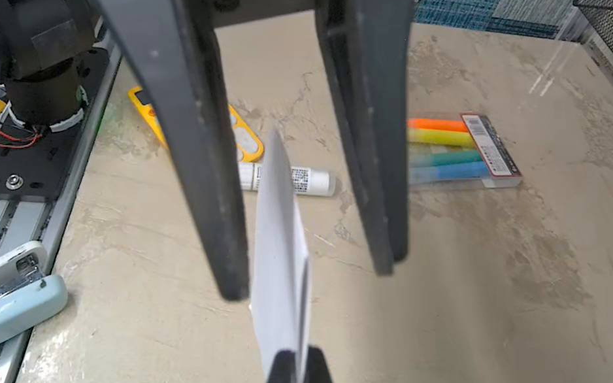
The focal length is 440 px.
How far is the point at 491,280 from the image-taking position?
428mm

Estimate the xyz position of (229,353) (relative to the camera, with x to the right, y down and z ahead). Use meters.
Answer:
(-0.059, 0.112, 0.350)

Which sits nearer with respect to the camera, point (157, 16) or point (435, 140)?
point (157, 16)

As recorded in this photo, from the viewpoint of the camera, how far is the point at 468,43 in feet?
2.158

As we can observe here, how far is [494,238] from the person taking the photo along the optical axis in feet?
1.498

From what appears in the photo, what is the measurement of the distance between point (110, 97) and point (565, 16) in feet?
2.485

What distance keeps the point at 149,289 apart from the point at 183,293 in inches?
1.06

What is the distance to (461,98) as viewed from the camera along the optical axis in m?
0.579

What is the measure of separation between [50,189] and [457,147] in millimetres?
417

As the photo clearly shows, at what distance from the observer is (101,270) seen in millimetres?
365

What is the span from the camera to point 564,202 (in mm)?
504

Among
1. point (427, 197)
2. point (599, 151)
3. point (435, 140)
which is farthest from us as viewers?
point (599, 151)

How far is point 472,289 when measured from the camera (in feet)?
1.372

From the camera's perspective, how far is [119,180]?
0.414 m

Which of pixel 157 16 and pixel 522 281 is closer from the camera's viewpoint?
pixel 157 16

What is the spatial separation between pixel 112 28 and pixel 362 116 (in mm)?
45

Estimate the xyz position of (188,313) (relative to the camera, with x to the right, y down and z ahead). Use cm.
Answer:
(-9.3, 8.7, 36.0)
